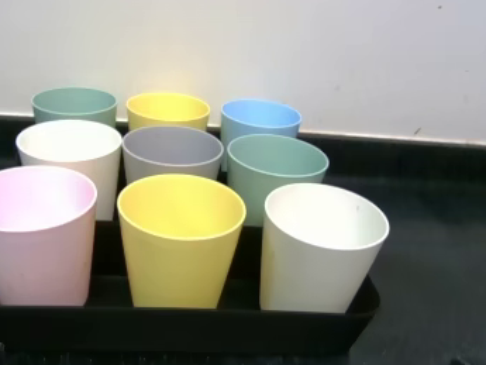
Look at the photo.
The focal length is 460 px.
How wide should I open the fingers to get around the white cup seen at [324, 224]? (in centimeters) 6.5
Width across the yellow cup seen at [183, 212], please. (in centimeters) 6.4
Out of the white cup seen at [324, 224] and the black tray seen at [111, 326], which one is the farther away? white cup
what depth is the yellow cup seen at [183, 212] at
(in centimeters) 30.0
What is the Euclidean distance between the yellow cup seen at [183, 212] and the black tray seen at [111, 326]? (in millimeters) 86
